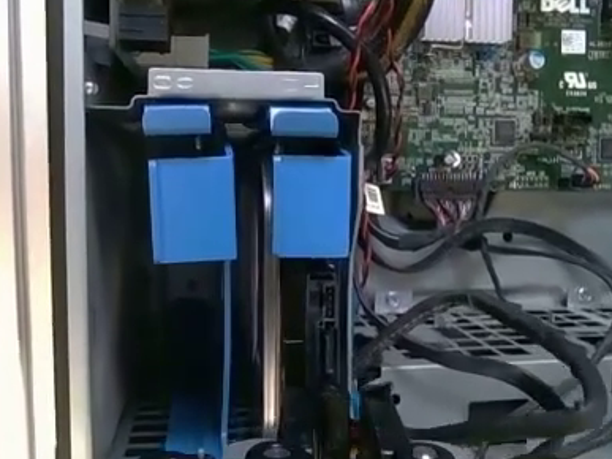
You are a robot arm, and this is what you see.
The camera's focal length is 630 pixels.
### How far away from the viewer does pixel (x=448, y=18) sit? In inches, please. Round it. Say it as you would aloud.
Eleven inches

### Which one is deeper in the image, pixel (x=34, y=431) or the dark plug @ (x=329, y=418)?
Pixel (x=34, y=431)

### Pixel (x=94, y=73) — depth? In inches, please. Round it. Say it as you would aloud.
Six inches

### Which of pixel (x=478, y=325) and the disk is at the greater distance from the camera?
Pixel (x=478, y=325)

